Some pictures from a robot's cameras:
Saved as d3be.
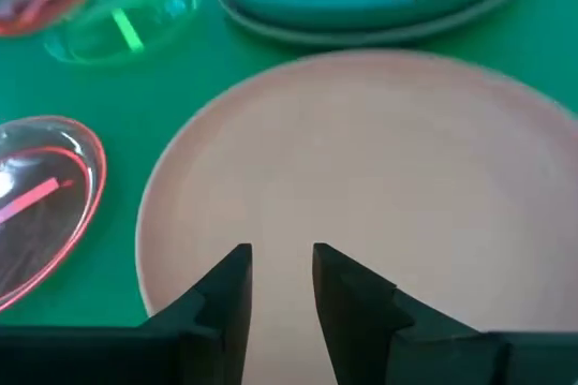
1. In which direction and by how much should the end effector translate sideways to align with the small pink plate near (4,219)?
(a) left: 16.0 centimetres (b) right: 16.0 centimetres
a
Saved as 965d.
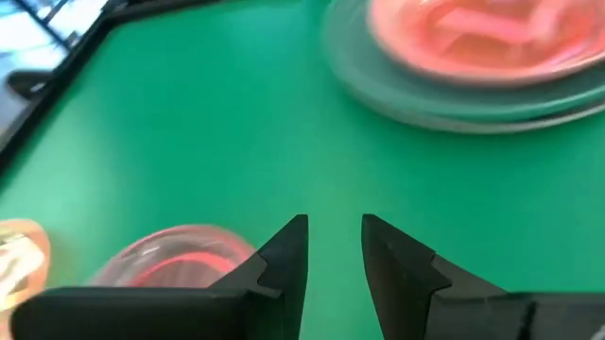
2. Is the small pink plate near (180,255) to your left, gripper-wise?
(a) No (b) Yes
b
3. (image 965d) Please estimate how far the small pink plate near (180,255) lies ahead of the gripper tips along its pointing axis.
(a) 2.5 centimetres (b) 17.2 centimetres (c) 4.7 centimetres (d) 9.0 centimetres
d
